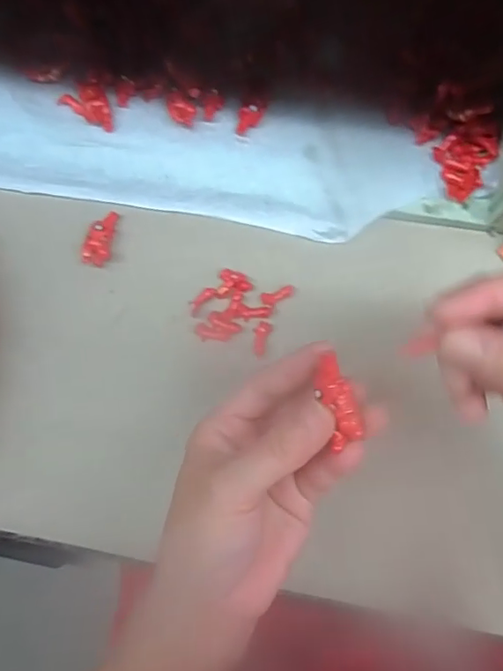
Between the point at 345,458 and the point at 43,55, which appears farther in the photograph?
the point at 43,55

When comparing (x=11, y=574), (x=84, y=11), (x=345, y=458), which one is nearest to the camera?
(x=345, y=458)

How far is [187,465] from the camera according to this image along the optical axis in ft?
0.82

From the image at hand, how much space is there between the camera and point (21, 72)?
1.161 ft

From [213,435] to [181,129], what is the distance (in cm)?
21.8

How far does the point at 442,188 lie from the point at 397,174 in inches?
1.19

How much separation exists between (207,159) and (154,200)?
0.152 ft

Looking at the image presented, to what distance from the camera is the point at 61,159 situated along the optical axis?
35.2 centimetres

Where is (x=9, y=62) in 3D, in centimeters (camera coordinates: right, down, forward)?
(-16.9, -19.0, 35.5)

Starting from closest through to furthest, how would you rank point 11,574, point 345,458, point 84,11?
point 345,458, point 84,11, point 11,574

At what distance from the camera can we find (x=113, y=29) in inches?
13.73

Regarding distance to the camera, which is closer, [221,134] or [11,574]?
[221,134]

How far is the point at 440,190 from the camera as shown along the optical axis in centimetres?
34.2

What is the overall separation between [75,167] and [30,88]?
0.210 ft

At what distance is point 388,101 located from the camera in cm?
35.1

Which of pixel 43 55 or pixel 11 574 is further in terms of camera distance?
pixel 11 574

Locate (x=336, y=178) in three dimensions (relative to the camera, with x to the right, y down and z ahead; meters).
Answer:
(0.057, -0.105, 0.349)

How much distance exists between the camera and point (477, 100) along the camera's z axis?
13.08 inches

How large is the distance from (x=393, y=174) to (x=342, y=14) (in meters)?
0.12

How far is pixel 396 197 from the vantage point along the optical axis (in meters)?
0.35

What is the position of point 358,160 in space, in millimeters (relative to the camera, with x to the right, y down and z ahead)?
(72, -117, 348)

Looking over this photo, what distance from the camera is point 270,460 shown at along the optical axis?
0.22 metres

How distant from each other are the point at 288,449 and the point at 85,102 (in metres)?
0.27
